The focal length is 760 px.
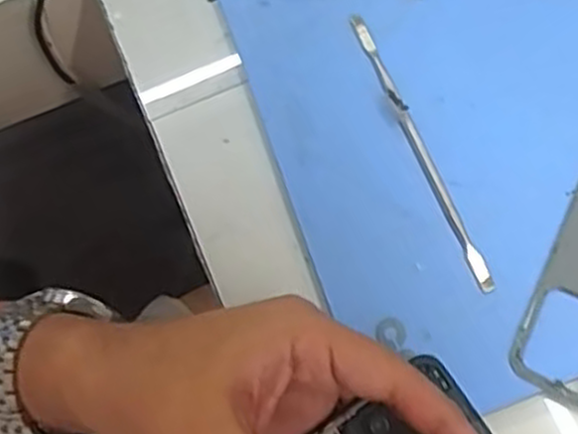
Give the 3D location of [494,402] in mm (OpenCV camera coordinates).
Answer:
(90, 81, 335)

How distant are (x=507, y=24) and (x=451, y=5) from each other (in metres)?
0.032

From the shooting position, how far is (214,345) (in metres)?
0.289

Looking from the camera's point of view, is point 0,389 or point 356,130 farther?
point 356,130

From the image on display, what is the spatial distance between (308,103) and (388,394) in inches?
6.33

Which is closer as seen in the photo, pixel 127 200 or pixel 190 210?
pixel 190 210

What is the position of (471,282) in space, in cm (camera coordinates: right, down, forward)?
(8.4, 3.0, 34.7)

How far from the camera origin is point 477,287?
1.138 ft

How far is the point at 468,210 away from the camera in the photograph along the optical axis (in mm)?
359

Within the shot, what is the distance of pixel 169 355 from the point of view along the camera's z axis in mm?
293

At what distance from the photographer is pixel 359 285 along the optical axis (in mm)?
351

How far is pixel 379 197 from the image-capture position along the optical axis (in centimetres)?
36.3

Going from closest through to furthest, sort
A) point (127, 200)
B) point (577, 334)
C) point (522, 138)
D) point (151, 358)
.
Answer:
point (151, 358)
point (577, 334)
point (522, 138)
point (127, 200)

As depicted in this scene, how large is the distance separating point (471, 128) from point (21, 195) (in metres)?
1.035

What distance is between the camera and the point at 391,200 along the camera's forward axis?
36.2 cm

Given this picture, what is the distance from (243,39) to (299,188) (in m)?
0.094

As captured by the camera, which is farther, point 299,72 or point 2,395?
point 299,72

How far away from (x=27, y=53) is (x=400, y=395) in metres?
0.321

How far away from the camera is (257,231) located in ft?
1.222

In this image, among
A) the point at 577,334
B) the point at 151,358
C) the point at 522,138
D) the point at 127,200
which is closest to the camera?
the point at 151,358

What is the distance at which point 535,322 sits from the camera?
339 mm

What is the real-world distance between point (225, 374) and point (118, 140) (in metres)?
1.027

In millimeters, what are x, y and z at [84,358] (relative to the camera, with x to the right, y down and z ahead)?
(-78, 54, 304)
